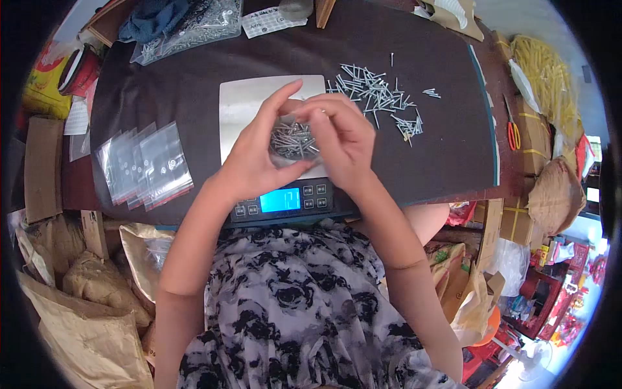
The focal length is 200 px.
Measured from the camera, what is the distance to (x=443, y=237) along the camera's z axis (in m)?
0.626

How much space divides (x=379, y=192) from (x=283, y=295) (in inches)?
7.56

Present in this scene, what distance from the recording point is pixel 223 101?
24.7cm

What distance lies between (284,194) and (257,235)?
0.131 m

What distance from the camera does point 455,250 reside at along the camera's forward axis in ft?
1.817

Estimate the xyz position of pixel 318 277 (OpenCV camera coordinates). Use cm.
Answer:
(1.2, 13.7, 30.5)

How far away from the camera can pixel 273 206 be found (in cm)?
29.8

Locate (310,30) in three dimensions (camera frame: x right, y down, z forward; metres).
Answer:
(-0.002, -0.305, 0.282)

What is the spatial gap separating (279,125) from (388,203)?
6.95 inches

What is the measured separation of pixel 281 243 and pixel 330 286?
0.135 m

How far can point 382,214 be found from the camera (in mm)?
248

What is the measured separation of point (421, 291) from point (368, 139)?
0.236m

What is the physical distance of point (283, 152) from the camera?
24.9 centimetres

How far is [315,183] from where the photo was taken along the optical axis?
0.298m

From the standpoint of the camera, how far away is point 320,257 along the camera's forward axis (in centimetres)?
33.3

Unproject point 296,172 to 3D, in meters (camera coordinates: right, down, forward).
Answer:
(-0.017, -0.023, 0.224)

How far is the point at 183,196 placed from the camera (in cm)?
28.3
